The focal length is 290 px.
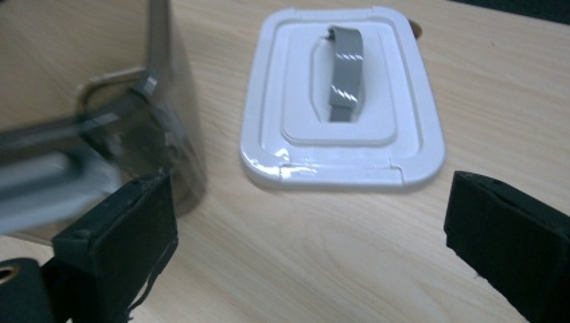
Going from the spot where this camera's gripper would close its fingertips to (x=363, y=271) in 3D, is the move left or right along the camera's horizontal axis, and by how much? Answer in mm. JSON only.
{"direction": "right", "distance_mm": 44}

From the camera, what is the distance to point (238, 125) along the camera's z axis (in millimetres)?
273

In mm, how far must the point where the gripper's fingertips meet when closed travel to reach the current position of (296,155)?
130

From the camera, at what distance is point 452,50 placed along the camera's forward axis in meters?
0.311

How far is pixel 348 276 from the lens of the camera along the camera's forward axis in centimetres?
19.5

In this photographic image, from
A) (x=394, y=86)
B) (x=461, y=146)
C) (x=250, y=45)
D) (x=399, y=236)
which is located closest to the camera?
(x=399, y=236)

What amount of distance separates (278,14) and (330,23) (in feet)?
0.207

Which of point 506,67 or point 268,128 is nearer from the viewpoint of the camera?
point 268,128

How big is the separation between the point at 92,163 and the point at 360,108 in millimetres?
209

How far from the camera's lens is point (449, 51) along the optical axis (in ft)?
1.017

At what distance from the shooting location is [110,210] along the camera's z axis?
6.3cm

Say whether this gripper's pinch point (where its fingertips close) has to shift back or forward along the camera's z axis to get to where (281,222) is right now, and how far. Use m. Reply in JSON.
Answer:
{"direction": "forward", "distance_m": 0.106}

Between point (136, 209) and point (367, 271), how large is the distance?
17.0 cm

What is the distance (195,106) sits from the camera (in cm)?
28.6

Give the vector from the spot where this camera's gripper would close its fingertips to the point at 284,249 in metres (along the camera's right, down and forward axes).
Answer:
(-0.009, 0.056, 0.095)

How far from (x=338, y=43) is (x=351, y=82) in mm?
37

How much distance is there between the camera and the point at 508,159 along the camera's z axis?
0.234 m

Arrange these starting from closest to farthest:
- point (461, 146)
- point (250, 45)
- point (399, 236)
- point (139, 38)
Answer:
point (399, 236), point (461, 146), point (250, 45), point (139, 38)

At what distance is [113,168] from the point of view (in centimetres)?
13.2

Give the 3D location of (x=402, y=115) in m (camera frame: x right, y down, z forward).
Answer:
(0.104, -0.041, 0.257)

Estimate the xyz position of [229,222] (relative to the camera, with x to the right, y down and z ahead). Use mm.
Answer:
(-42, 47, 222)

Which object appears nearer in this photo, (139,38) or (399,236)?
(399,236)

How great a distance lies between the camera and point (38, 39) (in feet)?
1.246

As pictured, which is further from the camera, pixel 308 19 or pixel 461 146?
pixel 308 19

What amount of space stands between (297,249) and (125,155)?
5.03 inches

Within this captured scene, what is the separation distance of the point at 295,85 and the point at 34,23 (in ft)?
1.292

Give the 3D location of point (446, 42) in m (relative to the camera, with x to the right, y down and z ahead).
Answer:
(0.178, -0.130, 0.318)
